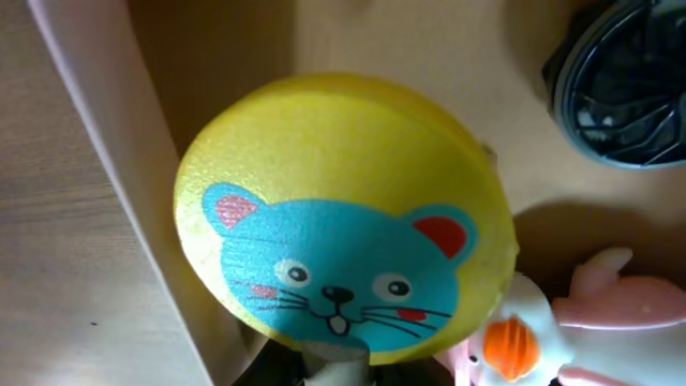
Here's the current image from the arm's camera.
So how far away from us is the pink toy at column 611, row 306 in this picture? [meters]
0.126 m

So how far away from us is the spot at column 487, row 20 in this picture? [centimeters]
11.2 cm

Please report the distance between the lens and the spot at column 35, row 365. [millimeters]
399 mm

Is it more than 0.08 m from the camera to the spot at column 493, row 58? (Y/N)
Y

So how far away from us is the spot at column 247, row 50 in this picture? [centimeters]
13.9 cm

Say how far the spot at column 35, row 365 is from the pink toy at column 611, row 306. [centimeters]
55.3 cm

